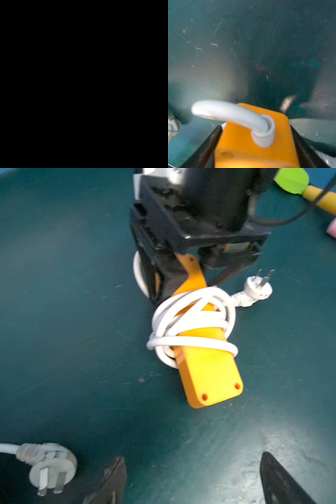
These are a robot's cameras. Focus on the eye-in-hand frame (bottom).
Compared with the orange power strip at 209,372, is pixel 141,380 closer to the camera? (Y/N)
N
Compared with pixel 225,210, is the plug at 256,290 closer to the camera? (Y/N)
N
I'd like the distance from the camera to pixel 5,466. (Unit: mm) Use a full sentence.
The camera is separated from pixel 5,466 by 198 mm.
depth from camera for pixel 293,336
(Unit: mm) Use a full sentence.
Pixel 293,336 has a depth from the camera of 229 mm.
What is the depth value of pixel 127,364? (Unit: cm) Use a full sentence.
The estimated depth of pixel 127,364 from the camera is 22.8 cm.
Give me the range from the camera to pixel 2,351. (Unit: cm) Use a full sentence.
In this image, the depth of pixel 2,351 is roughly 24.2 cm.
